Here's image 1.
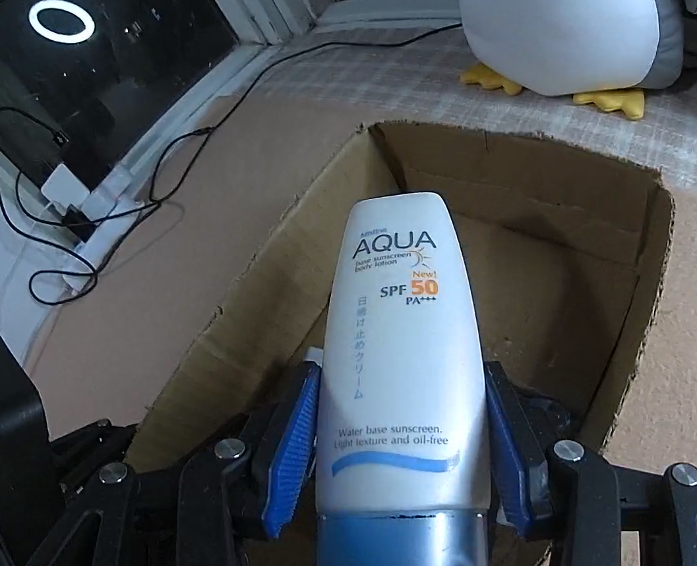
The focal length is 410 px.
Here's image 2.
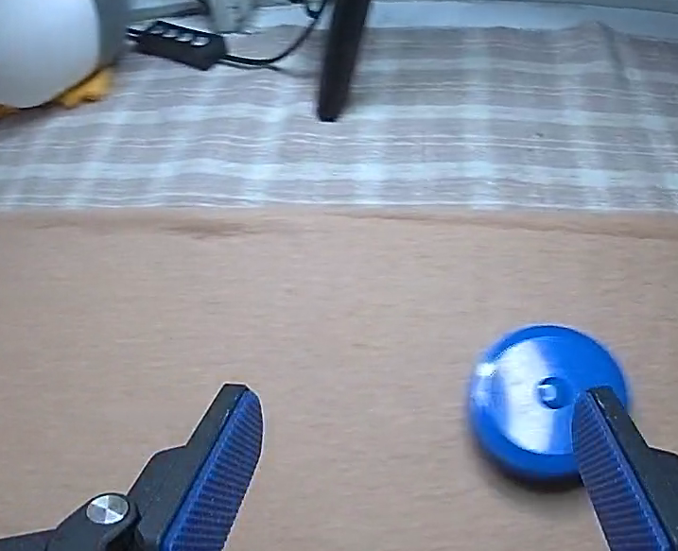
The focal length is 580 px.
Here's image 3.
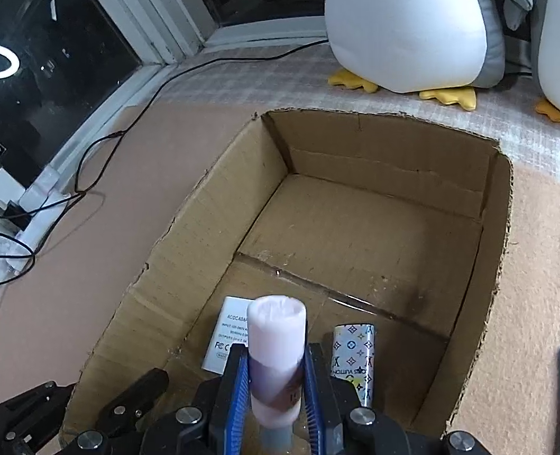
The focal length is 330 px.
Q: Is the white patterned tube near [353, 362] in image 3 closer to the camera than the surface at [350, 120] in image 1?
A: yep
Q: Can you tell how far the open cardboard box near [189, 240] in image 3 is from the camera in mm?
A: 201mm
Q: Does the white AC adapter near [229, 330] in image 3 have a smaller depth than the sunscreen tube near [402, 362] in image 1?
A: nope
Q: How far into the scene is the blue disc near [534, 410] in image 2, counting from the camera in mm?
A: 163mm
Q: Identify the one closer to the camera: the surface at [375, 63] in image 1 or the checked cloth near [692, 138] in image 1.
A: the checked cloth near [692, 138] in image 1
